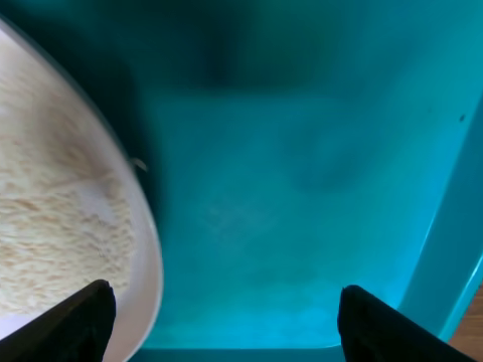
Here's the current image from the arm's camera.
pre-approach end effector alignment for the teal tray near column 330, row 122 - right by 0.03m, then up by 0.04m
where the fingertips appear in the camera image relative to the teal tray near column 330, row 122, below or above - below
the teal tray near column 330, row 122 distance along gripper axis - 0.03m
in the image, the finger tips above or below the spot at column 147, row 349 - above
